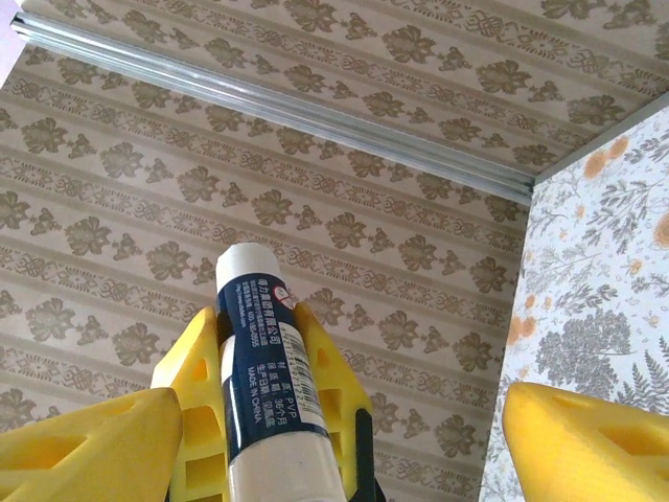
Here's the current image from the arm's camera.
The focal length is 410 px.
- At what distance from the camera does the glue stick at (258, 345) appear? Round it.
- ~4 inches.
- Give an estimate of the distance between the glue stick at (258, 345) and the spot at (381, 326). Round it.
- ~24 inches.
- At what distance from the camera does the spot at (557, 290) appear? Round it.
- ~22 inches.
